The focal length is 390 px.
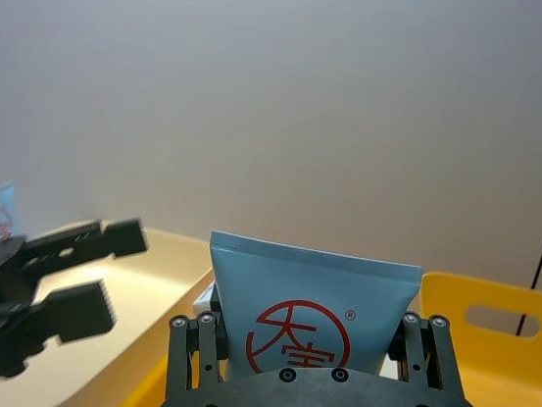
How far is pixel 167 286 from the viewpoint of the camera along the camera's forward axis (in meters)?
0.573

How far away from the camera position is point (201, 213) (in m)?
0.556

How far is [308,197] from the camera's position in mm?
500

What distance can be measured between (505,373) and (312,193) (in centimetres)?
31.3

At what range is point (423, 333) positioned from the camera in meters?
0.143

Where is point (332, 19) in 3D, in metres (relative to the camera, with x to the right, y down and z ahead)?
(0.071, -0.210, 0.439)

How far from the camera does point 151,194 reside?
57.4 cm

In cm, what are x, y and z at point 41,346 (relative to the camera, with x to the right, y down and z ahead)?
(-8.0, 5.0, 13.4)

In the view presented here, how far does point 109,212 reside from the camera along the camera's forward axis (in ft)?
1.997

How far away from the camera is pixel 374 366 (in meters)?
0.146

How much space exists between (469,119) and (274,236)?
279 mm

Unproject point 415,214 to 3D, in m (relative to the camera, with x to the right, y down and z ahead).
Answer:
(0.176, 0.013, 0.464)

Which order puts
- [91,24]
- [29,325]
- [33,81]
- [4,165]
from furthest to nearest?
[4,165] → [33,81] → [91,24] → [29,325]

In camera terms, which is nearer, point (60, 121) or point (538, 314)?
point (538, 314)

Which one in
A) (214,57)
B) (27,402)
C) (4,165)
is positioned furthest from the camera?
(4,165)

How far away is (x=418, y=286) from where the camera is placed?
0.139 m

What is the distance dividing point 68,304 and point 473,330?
0.449 metres

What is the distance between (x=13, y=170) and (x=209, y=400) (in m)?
0.682

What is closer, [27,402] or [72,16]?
[27,402]

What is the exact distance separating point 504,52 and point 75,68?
54.7 centimetres

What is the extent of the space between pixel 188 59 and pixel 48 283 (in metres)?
0.365

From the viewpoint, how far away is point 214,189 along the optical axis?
54.0 centimetres
